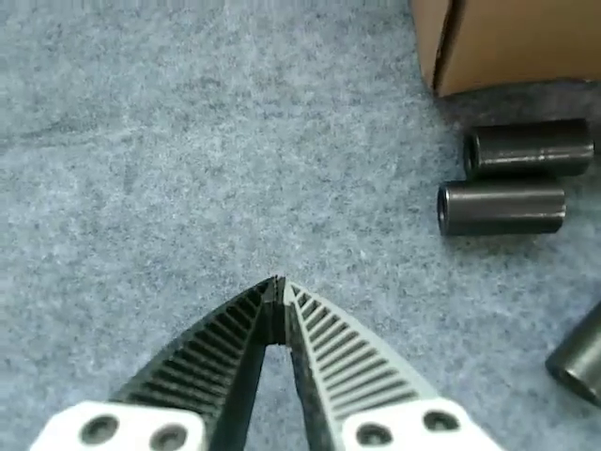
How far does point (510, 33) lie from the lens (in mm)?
116

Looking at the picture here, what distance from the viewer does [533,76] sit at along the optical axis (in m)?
0.140

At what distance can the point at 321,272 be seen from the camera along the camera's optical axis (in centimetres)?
14.2

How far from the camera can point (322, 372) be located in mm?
91

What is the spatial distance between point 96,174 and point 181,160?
0.106ft

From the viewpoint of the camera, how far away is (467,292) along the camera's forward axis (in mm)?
135

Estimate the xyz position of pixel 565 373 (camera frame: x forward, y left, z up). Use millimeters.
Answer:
(116, -74, -42)

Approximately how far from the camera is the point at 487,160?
130 mm

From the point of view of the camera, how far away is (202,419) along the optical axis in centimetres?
7.7

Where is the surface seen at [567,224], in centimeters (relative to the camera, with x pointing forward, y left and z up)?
(13.6, -8.7, -0.2)

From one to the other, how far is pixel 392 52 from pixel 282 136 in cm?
4.9

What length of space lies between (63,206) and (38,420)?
0.074 meters

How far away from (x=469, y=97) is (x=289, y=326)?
9.9cm

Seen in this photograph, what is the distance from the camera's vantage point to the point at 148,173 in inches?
6.11

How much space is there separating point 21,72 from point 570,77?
20.2 cm

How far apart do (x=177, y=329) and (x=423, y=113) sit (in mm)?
112

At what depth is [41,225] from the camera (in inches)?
6.15

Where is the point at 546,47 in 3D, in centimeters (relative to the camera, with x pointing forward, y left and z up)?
(12.4, -7.3, 5.0)
